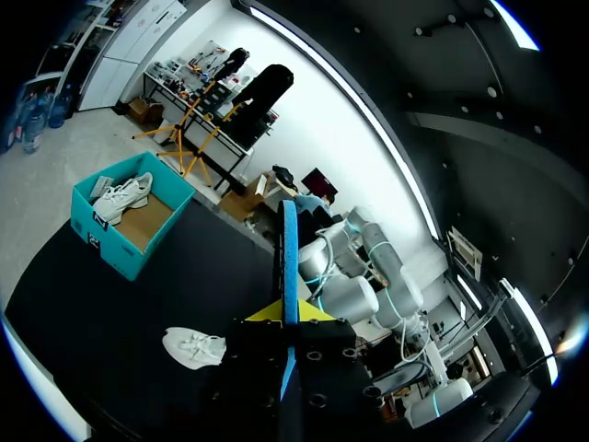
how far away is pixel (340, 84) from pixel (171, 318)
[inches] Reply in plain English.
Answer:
Just about 126.7 inches.
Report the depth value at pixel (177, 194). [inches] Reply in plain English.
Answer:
Its depth is about 27.0 inches.
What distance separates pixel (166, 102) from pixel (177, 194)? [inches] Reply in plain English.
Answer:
About 121.7 inches apart.
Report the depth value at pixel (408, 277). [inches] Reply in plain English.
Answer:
Its depth is about 19.9 inches.
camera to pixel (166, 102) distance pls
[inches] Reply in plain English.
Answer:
91.0 inches or so.
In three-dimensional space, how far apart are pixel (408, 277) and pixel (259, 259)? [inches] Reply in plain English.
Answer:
~29.4 inches
